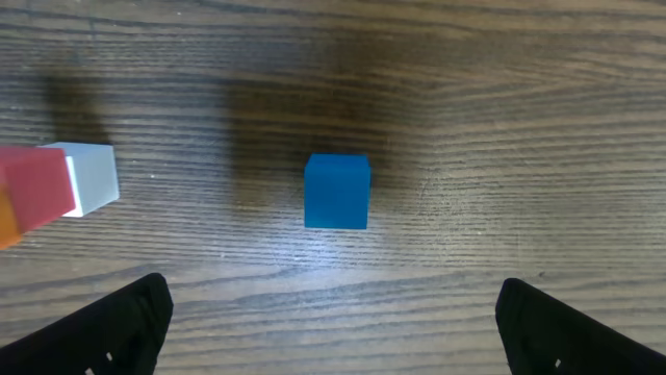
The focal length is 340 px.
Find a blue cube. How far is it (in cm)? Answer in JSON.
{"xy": [336, 172], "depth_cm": 13.2}
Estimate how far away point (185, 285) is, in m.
0.179
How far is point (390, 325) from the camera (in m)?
0.183
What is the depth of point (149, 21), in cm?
14.2
